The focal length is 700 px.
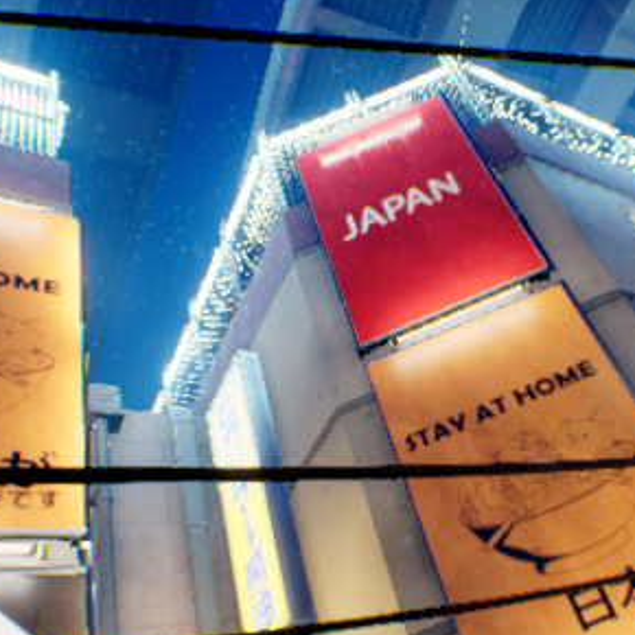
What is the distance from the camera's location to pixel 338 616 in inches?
313

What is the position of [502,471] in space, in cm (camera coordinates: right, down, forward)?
(60, 50, 214)

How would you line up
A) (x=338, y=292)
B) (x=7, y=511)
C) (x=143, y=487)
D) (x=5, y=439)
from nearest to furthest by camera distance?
1. (x=7, y=511)
2. (x=5, y=439)
3. (x=338, y=292)
4. (x=143, y=487)

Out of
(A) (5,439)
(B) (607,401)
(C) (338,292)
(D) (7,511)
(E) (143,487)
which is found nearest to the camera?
(D) (7,511)

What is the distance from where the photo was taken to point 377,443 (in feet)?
26.9

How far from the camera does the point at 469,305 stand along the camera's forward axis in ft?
29.2

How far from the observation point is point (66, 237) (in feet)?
29.0

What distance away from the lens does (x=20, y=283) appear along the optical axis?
799cm

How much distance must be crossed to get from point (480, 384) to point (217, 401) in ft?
17.8

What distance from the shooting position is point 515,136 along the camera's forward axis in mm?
10820

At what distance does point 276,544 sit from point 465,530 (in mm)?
3044

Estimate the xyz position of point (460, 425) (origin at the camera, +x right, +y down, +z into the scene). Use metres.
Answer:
(1.65, 1.24, 7.69)

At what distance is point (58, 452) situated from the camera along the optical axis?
661 centimetres

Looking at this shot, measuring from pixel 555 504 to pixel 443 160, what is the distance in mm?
5788

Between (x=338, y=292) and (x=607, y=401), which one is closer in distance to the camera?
(x=607, y=401)

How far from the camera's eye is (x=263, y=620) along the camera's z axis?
9050mm

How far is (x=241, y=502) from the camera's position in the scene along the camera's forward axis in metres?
10.4

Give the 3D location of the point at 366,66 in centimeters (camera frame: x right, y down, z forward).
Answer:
(175, -787, 2315)

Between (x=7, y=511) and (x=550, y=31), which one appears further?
(x=550, y=31)

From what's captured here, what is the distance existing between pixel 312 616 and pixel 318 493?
4.88 ft

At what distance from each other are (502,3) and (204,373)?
46.5 feet

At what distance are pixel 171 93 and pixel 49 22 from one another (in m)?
22.4
